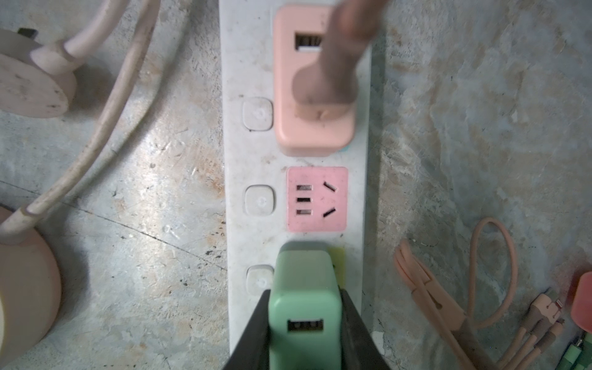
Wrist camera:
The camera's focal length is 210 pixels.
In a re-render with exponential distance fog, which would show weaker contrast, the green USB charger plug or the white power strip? the white power strip
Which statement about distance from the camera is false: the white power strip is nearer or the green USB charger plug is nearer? the white power strip is nearer
